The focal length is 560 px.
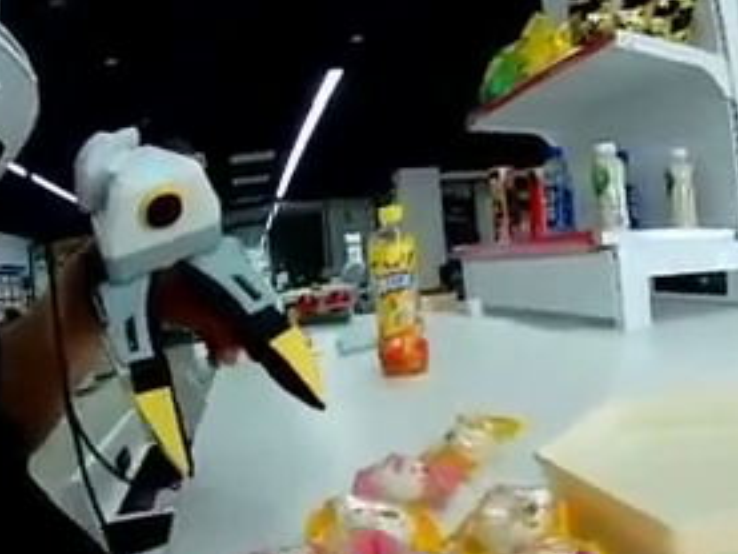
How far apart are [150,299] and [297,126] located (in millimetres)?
5435

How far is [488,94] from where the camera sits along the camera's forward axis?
4.554 feet

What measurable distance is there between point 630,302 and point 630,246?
0.309 feet

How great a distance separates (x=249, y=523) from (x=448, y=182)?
594.8 centimetres

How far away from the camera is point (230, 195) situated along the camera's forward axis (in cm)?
600.5

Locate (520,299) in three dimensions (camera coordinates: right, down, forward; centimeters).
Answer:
(33.1, 4.7, 119.9)

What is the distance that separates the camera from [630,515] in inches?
8.00

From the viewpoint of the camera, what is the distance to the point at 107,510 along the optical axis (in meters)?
0.568

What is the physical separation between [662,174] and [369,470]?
1007 millimetres

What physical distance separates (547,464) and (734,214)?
93.9 cm

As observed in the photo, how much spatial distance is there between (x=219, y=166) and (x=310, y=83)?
162.6 centimetres

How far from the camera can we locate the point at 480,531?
23.9cm

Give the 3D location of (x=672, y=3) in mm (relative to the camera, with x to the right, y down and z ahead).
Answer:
(584, -602, 952)

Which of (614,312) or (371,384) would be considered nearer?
(371,384)

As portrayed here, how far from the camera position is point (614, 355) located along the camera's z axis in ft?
2.153

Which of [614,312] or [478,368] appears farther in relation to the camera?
[614,312]

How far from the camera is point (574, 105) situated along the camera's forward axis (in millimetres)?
1231

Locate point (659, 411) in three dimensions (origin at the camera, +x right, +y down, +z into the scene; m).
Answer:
(0.199, 0.091, 0.342)

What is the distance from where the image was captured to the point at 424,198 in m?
5.932

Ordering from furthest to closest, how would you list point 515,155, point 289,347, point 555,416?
point 515,155 > point 555,416 > point 289,347

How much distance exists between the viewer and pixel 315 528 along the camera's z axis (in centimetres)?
25.8

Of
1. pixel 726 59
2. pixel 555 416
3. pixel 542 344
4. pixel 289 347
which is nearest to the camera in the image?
pixel 289 347
